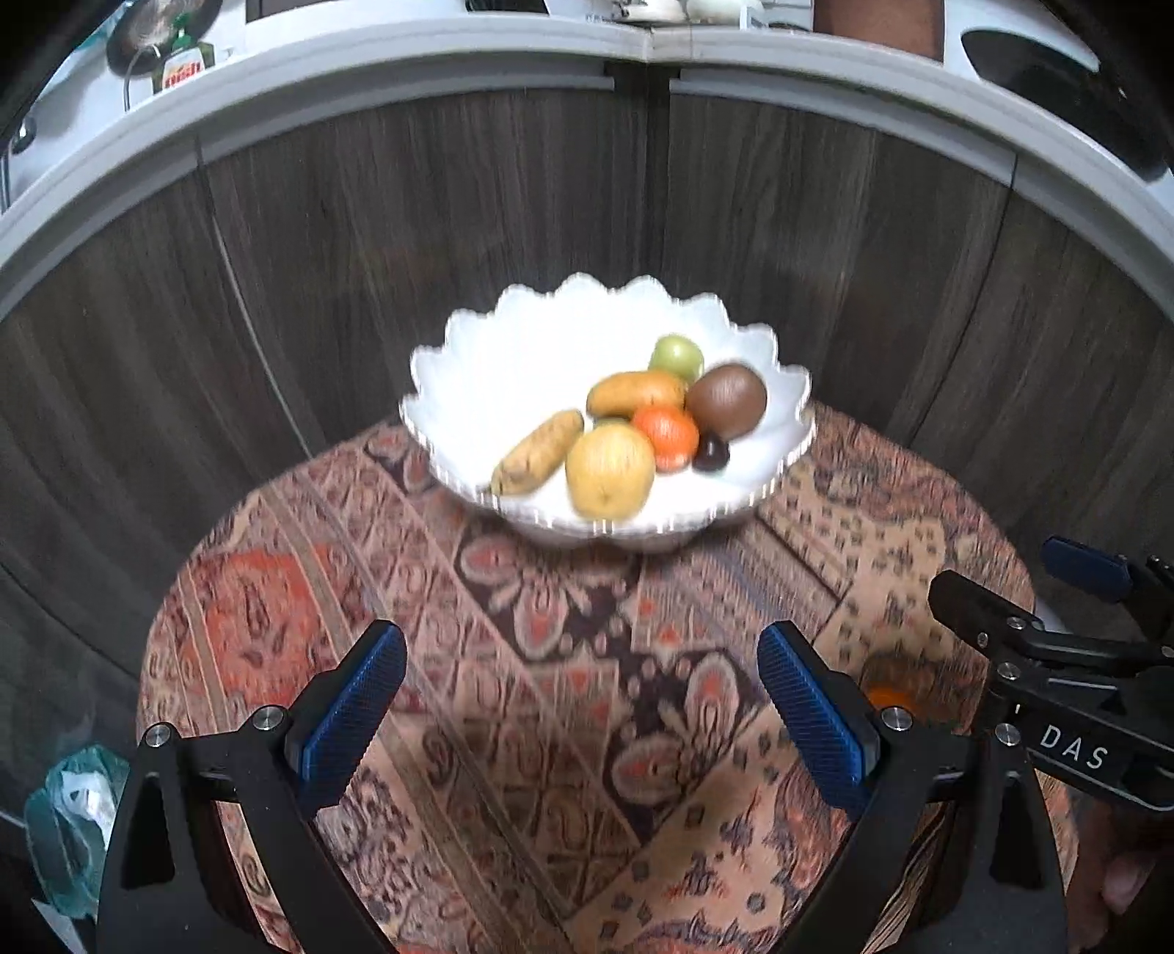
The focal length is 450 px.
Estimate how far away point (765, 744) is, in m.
0.197
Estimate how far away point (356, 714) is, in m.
0.078
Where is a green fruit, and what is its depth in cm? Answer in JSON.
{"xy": [674, 356], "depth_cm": 34.2}
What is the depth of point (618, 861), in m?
0.161
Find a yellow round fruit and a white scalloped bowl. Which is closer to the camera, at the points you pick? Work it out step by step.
Yellow round fruit: at (609, 461), depth ≈ 25.1 cm
White scalloped bowl: at (511, 365), depth ≈ 35.9 cm
Compare the depths: 25.1 < 35.9
Closer: yellow round fruit
